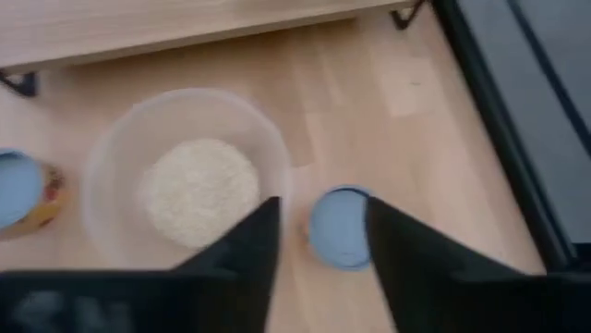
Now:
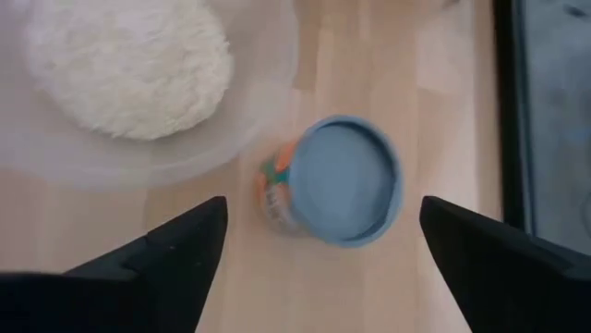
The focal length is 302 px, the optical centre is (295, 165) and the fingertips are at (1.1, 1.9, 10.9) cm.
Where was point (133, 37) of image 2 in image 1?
[198, 185]
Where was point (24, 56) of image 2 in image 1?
[152, 222]
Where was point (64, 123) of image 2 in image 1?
[180, 249]
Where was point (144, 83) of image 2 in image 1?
[213, 209]
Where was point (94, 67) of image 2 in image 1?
[185, 212]
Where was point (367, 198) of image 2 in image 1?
[362, 234]
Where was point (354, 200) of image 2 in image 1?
[353, 239]
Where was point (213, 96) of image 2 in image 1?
[252, 199]
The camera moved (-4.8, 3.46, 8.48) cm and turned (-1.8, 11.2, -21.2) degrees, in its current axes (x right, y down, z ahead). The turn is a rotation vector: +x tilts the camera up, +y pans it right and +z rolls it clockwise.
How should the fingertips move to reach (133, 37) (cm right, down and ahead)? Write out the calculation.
Match in image 1: (198, 185)
Lens distortion: small
Corrected for the turn = (198, 185) rotated by (1.8, -11.2, 21.2) degrees = (130, 126)
Shift in y = 126 - 37 = 89 px
Pixels from centre = 126 - 165 = -39 px
Depth = (focal length × move down - pixels from centre × move ahead) / shift = (302 × 3.46 - (-39) × 8.48) / 89 = (1044.92 - (-330.72)) / 89 = 1375.64 / 89 = 15.5 cm
Right of the camera ≈ -8.5 cm
Down from the camera ≈ -6.6 cm
Offset = (right, down, depth) - fingertips = (-8.5, -6.6, 15.5) - (1.1, 1.9, 10.9) = (-9.6, -8.5, 4.6) cm
Between the fingers? no
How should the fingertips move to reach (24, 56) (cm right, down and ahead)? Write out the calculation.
Match in image 1: (152, 222)
Lens distortion: small
Corrected for the turn = (152, 222) rotated by (1.8, -11.2, 21.2) degrees = (62, 145)
Shift in y = 145 - 56 = 89 px
Pixels from centre = 145 - 165 = -20 px
Depth = (focal length × move down - pixels from centre × move ahead) / shift = (302 × 3.46 - (-20) × 8.48) / 89 = (1044.92 - (-169.6)) / 89 = 1214.52 / 89 = 13.6 cm
Right of the camera = (x - centre x) × depth / focal length = (24 - 295) × 13.6 / 302 = -12.2 cm
Down from the camera = (y - centre y) × depth / focal length = (56 - 165) × 13.6 / 302 = -4.9 cm
Offset = (right, down, depth) - fingertips = (-12.2, -4.9, 13.6) - (1.1, 1.9, 10.9) = (-13.3, -6.8, 2.7) cm
Between the fingers? no
